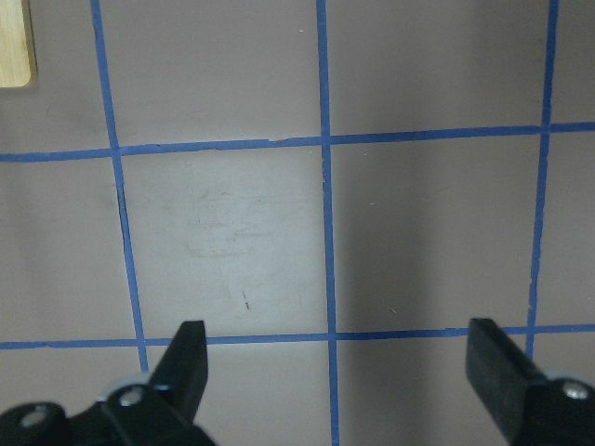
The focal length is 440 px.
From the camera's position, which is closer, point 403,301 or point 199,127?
point 199,127

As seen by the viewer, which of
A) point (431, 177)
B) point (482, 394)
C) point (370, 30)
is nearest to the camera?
point (482, 394)

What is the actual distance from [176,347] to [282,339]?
0.426 m

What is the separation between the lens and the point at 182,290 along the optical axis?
20.67 inches

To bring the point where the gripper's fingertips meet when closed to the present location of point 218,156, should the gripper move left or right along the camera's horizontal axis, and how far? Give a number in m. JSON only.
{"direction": "left", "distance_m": 0.109}

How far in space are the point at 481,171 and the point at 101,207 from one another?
0.435 meters

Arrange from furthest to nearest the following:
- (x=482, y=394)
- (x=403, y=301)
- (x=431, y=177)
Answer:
(x=403, y=301), (x=431, y=177), (x=482, y=394)

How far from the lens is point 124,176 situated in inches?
19.56

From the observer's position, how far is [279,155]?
1.597 ft

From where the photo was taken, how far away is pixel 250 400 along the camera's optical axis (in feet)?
1.817

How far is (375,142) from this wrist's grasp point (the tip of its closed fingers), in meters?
0.351

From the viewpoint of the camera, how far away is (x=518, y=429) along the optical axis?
0.079 m

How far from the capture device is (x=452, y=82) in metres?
0.465

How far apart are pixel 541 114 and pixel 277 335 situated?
392mm

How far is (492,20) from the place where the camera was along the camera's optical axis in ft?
1.477

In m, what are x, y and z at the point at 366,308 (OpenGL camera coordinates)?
(0.074, -0.106, -0.523)

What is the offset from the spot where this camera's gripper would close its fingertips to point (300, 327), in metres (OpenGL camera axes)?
(-0.017, -0.091, -0.371)

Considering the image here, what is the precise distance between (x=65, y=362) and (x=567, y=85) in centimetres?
67.4

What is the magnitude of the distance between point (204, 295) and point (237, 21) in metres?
0.311

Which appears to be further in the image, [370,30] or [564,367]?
[564,367]

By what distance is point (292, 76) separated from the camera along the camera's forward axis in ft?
1.536

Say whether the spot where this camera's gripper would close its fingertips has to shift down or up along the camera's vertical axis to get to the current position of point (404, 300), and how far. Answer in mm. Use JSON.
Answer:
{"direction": "down", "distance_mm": 56}

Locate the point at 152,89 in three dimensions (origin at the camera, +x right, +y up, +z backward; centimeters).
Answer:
(-16.8, 14.4, -47.6)

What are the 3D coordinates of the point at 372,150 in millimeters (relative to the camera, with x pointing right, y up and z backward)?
(74, 79, -482)

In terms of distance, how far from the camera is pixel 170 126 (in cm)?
48.4

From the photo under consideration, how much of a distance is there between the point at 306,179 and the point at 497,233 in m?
0.228
